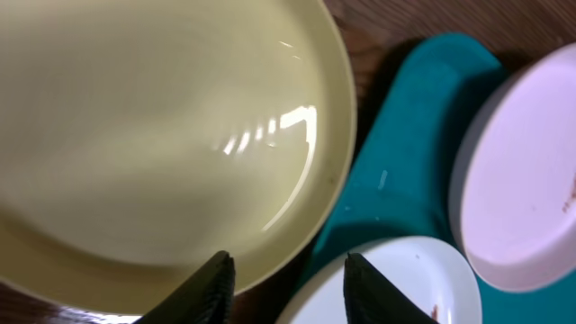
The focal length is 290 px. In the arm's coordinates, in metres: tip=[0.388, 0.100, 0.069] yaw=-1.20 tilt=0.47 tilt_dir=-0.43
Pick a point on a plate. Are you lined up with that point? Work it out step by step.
Plate: at (163, 135)
Going straight down, the gripper lands at: (242, 203)
Error right in the picture: about -0.040 m
Error up in the picture: about 0.039 m
Picture right, in the arm's axes = (cos(yaw), sin(yaw)) = (cos(-1.20), sin(-1.20)) = (0.362, -0.932)
Picture up, in the arm's axes = (-sin(yaw), cos(yaw)) = (0.932, 0.362)
Move = error right * picture right + error up * picture up = -0.040 * (0.362, -0.932) + 0.039 * (0.932, 0.362) = (0.022, 0.051) m
Goal = tip + move = (0.388, 0.100) + (0.022, 0.051) = (0.410, 0.151) m
Length of the move = sqrt(0.022^2 + 0.051^2) = 0.056 m
Lined up (within 0.02 m)? 0.056 >= 0.02, so no
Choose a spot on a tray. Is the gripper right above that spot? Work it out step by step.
Tray: at (396, 181)
Going straight down, the gripper lands at: (242, 203)
Error right in the picture: about 0.106 m
Error up in the picture: about 0.007 m
Picture right, in the arm's axes = (cos(yaw), sin(yaw)) = (cos(-1.20), sin(-1.20)) = (0.362, -0.932)
Picture up, in the arm's axes = (-sin(yaw), cos(yaw)) = (0.932, 0.362)
Move = error right * picture right + error up * picture up = 0.106 * (0.362, -0.932) + 0.007 * (0.932, 0.362) = (0.045, -0.096) m
Goal = tip + move = (0.388, 0.100) + (0.045, -0.096) = (0.433, 0.004) m
Length of the move = sqrt(0.045^2 + (-0.096)^2) = 0.106 m
Lined up (within 0.02 m)? 0.106 >= 0.02, so no
